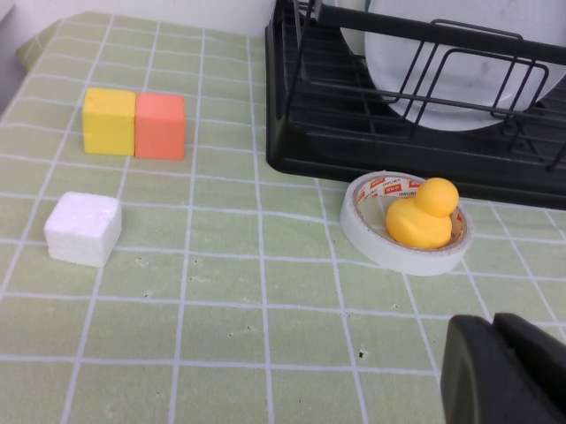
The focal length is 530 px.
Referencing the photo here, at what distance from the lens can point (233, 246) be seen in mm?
371

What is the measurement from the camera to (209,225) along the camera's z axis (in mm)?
384

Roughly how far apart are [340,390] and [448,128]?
313mm

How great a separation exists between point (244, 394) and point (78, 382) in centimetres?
8.6

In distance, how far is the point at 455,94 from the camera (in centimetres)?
51.4

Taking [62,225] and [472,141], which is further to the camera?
[472,141]

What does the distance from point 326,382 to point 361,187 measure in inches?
6.99

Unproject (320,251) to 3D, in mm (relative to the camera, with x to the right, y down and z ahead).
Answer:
(29, 23, 384)

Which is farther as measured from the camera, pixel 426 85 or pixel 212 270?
pixel 426 85

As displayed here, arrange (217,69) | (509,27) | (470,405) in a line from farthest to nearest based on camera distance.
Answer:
(217,69)
(509,27)
(470,405)

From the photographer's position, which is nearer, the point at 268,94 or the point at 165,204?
the point at 165,204

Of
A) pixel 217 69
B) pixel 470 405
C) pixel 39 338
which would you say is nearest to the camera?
pixel 470 405

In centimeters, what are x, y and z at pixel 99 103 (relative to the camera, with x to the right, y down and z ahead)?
(-13.7, -8.8, 40.7)

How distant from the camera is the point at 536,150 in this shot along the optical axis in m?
0.483

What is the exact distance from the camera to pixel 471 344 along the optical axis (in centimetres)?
9.6

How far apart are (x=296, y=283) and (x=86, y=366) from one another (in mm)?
138

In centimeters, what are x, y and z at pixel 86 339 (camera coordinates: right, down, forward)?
(-10.7, 6.6, 29.6)

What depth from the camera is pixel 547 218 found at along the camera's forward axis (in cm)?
46.9

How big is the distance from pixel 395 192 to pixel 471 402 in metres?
0.365

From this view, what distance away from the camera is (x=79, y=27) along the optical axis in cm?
59.4

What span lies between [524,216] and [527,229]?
0.017m

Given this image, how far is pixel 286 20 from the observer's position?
62.9cm

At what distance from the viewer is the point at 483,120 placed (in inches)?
20.53
